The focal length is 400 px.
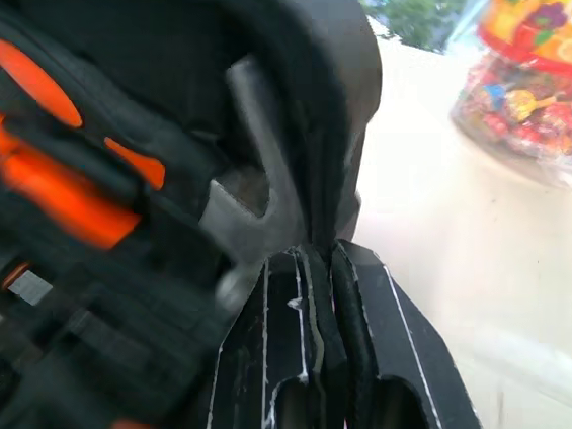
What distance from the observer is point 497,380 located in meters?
0.195

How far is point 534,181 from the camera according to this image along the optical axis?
31.7 centimetres

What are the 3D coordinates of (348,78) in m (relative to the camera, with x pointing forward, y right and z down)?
(0.075, 0.012, -0.025)

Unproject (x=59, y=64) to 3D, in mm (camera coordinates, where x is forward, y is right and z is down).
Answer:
(121, -70, -46)

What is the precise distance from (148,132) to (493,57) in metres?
0.312

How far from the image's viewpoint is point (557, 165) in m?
0.316

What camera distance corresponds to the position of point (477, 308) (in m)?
0.224

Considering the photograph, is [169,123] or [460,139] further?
[460,139]

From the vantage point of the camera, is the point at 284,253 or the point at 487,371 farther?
the point at 487,371

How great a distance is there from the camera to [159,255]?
15.8 cm

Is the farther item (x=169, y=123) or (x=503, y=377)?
(x=503, y=377)

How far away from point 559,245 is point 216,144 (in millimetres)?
256

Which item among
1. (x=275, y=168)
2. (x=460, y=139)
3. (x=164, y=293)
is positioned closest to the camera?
(x=275, y=168)

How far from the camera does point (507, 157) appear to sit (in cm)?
33.3

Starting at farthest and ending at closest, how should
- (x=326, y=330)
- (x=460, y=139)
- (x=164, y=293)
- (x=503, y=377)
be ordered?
(x=460, y=139), (x=503, y=377), (x=164, y=293), (x=326, y=330)

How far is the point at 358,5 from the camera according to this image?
0.269ft

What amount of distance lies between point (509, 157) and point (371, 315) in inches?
12.62

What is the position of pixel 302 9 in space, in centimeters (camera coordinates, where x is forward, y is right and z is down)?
(7.0, 0.3, -3.6)

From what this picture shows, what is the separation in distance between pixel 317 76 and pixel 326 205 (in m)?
0.029

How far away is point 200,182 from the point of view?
0.115 metres

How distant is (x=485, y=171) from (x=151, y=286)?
0.897ft

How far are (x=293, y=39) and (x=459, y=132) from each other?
1.073 feet

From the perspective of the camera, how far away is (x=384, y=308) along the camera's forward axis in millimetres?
68
